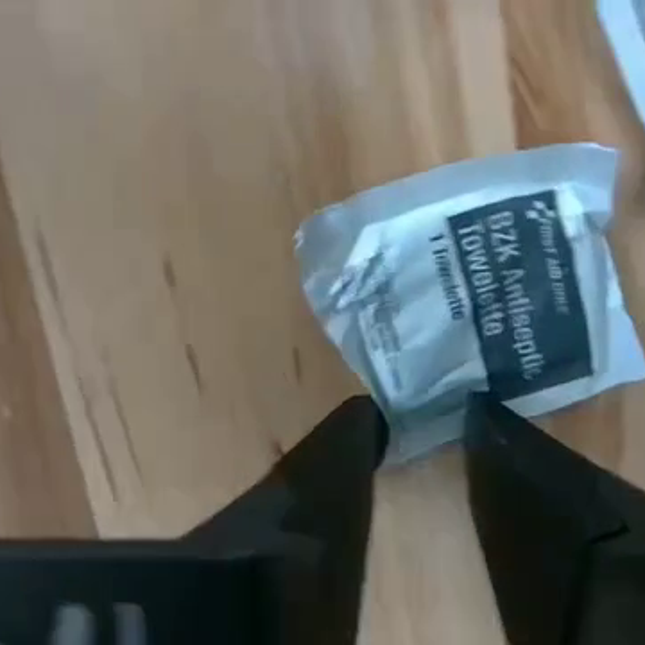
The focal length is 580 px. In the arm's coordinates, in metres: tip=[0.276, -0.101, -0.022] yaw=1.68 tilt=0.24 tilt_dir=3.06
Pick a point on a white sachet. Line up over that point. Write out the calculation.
White sachet: pixel (479, 294)
Spot straight below the gripper: (428, 428)
Gap right in the picture ≈ 0.006 m
Gap up in the picture ≈ 0.027 m
Picture right, in the arm's axes = (cos(yaw), sin(yaw)) = (cos(1.68), sin(1.68)) = (-0.109, 0.994)
Picture up, in the arm's axes = (-sin(yaw), cos(yaw)) = (-0.994, -0.109)
Move = gap right × picture right + gap up × picture up = 0.006 × (-0.109, 0.994) + 0.027 × (-0.994, -0.109) = (-0.027, 0.003) m
Goal = tip + move = (0.276, -0.101) + (-0.027, 0.003) = (0.249, -0.098) m
Length of the move = √((-0.027)² + 0.003²) = 0.027 m
Already lined up (within 0.02 m)? 0.027 ≥ 0.02, so no
